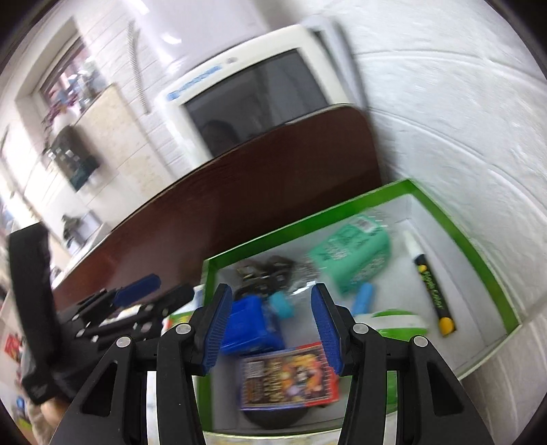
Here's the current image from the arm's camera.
### Where in the image can you see a colourful card pack? If something is missing from the image, reply "can't see it".
(290, 376)

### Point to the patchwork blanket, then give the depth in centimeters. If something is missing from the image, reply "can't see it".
can't see it

### Estimate the distance from the camera to the black-and-yellow marker. If something is missing from the image, reply "can't see it".
16.7 cm

### how far away is the point at (384, 168) from the camera in this shot
22.7 cm

